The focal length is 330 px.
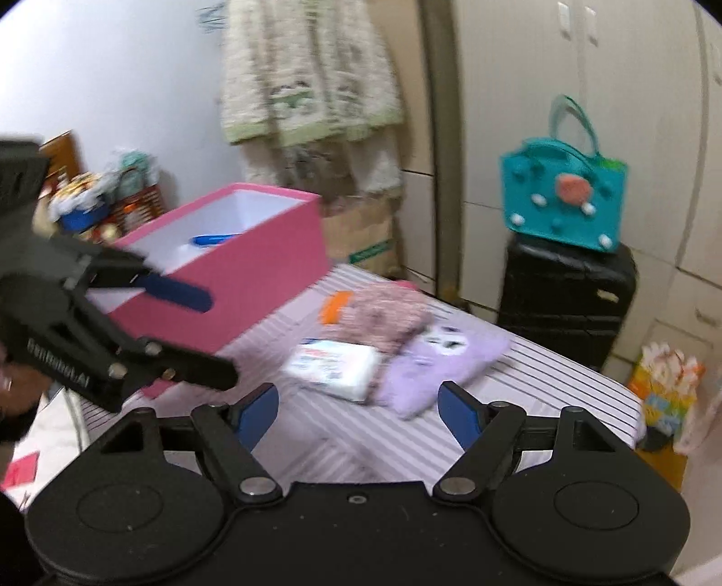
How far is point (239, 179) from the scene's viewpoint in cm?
147.6

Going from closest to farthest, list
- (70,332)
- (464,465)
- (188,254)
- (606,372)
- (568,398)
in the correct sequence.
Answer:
(464,465), (70,332), (568,398), (188,254), (606,372)

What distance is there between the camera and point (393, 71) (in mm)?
993

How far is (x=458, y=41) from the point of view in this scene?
2.354 ft

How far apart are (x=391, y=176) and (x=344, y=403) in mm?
1088

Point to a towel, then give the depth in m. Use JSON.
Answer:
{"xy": [311, 67], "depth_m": 0.818}

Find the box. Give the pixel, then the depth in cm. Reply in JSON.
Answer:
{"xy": [248, 278], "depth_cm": 34.9}

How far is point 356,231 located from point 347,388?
0.960 metres

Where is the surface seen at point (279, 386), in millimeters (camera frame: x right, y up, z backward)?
(-76, -86, -299)

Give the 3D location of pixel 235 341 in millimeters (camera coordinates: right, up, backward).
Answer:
(-141, -53, -358)

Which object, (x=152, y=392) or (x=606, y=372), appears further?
(x=606, y=372)

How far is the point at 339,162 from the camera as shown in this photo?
4.459 feet

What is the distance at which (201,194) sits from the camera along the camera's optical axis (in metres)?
1.377

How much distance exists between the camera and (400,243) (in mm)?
1438

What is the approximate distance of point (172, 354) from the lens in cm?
13.7

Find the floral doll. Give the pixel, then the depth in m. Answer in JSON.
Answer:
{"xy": [384, 315], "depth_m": 0.280}

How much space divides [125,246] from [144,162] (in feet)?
3.094

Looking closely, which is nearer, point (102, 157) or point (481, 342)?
point (481, 342)

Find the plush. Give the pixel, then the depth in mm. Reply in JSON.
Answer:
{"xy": [434, 361], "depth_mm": 261}

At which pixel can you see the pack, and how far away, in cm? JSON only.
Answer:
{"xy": [334, 367], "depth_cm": 26.8}

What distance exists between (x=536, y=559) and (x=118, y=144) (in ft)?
5.101

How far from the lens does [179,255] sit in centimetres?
46.6
